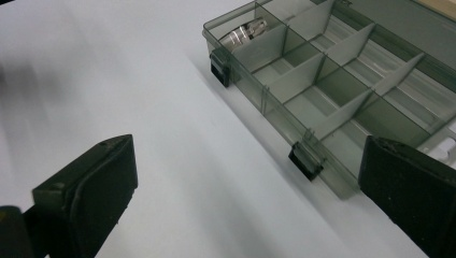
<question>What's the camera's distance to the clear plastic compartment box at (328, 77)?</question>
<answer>8.1 inches</answer>
